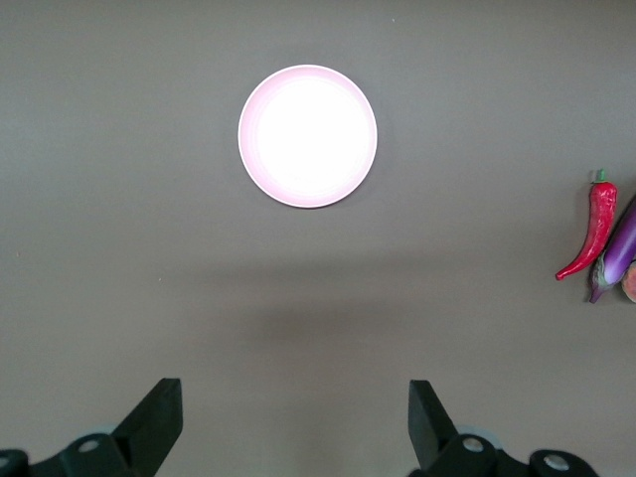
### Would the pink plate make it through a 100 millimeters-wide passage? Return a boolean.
false

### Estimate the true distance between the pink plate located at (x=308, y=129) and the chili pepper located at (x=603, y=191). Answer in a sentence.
The real-world distance between the pink plate located at (x=308, y=129) and the chili pepper located at (x=603, y=191) is approximately 443 millimeters.

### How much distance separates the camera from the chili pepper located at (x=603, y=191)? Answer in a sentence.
Relative to the camera, the chili pepper located at (x=603, y=191) sits at a depth of 562 millimeters.

